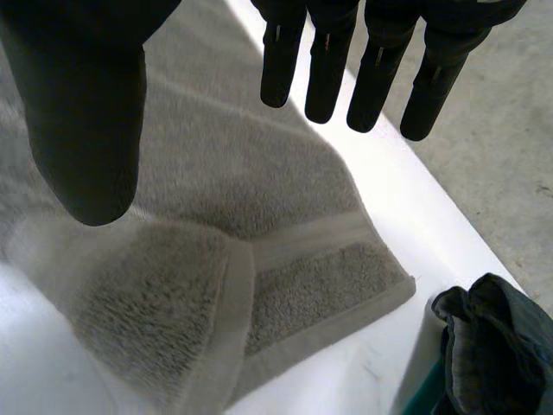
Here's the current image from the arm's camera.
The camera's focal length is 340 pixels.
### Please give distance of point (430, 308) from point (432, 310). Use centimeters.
About 0.3 centimeters

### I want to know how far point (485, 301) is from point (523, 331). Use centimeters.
About 5.6 centimeters

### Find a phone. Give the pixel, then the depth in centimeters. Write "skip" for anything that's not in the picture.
skip

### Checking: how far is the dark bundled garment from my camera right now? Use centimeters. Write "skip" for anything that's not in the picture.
About 24.1 centimeters

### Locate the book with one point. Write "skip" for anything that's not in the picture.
skip

